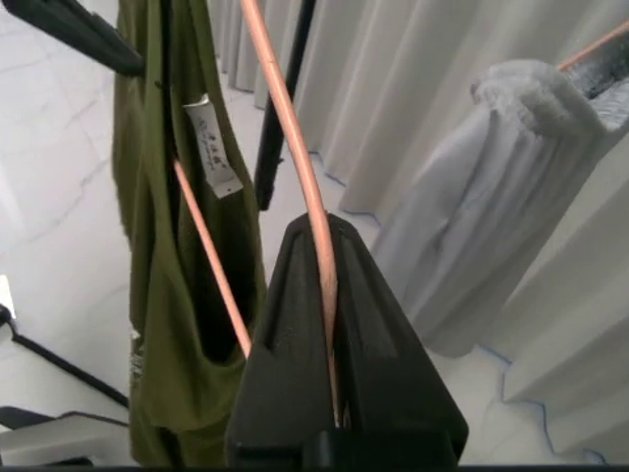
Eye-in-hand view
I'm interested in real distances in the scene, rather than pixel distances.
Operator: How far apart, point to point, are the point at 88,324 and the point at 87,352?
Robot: ~84 mm
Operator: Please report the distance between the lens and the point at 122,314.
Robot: ~1167 mm
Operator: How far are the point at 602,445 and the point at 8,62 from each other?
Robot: ~2544 mm
